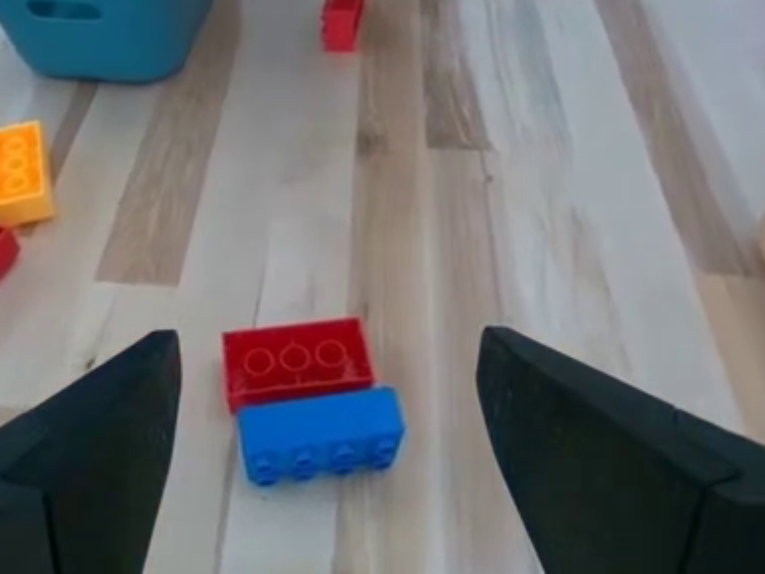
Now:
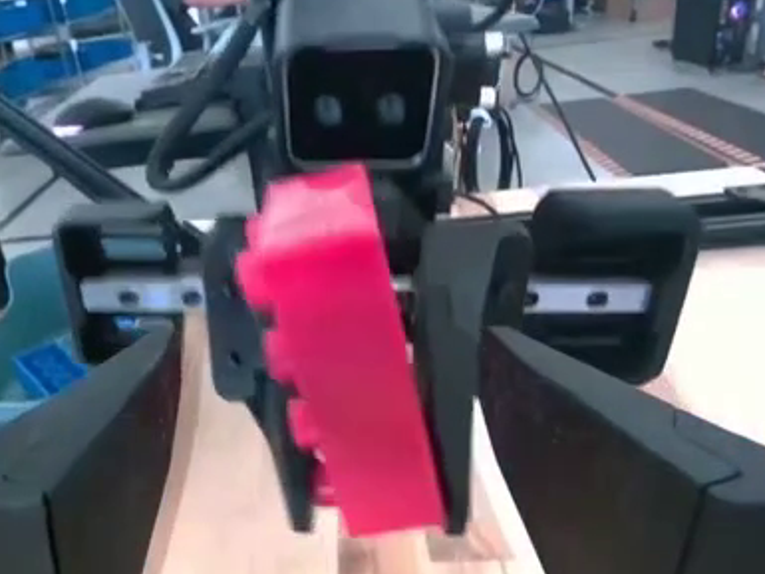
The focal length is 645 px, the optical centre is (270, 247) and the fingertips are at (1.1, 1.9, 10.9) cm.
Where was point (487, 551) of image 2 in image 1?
[471, 140]
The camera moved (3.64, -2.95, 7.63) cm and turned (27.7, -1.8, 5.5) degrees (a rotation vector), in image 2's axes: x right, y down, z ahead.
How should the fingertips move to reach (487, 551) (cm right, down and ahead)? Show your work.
Same point in image 1: (471, 140)
Lens distortion: small
With the camera's turn undone = (471, 140) rotated by (-27.7, 1.8, -5.5) degrees = (504, 439)
Shift in y = 439 - 551 = -112 px
Pixels from centre = 439 - 247 = 192 px
Depth = (focal length * move down - pixels from centre * move ahead) / shift = (645 * (-2.95) - 192 * 7.63) / (-112) = (-1902.75 - 1464.96) / (-112) = -3367.71 / (-112) = 30.1 cm
Right of the camera = (x - centre x) * depth / focal length = (487 - 270) * 30.1 / 645 = 10.1 cm
Down from the camera = (y - centre y) * depth / focal length = (551 - 247) * 30.1 / 645 = 14.2 cm
From the fingertips = (right, down, depth) - fingertips = (10.1, 14.2, 30.1) - (1.1, 1.9, 10.9) = (9.0, 12.3, 19.2) cm
Between the fingers? no
